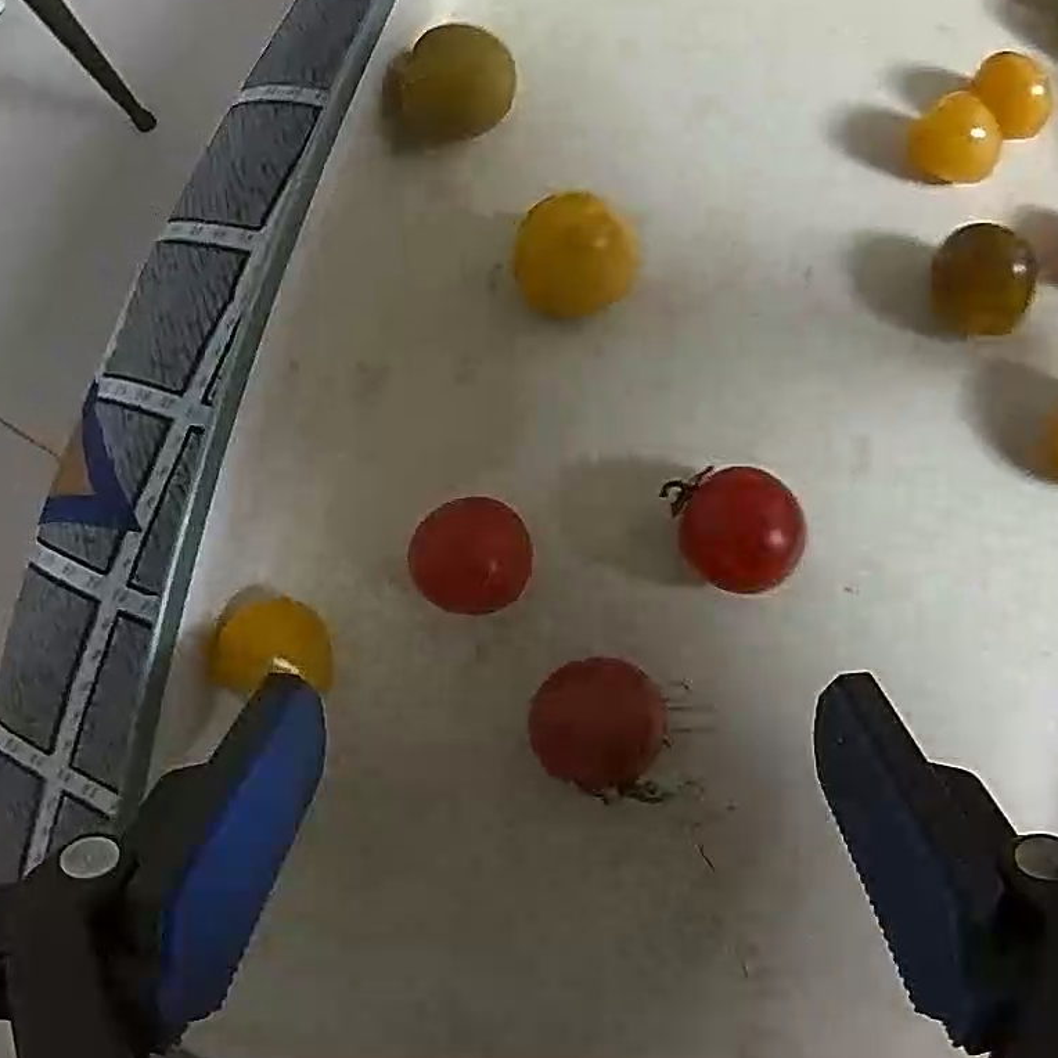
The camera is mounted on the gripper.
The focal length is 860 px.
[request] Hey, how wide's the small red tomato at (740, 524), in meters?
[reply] about 0.021 meters
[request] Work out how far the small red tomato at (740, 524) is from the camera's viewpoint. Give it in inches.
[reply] about 5.5 inches
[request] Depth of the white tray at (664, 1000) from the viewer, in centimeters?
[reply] about 13.4 centimeters
